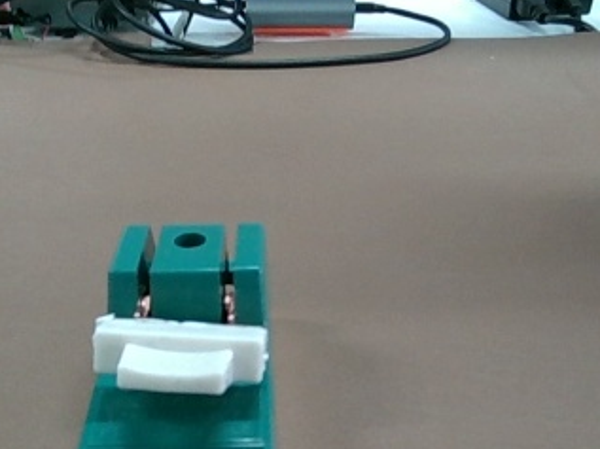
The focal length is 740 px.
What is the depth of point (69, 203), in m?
0.337
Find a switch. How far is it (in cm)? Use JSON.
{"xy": [176, 436], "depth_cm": 16.2}
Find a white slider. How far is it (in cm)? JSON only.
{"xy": [176, 353], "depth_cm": 15.9}
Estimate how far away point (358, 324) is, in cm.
25.1
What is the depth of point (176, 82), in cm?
49.6
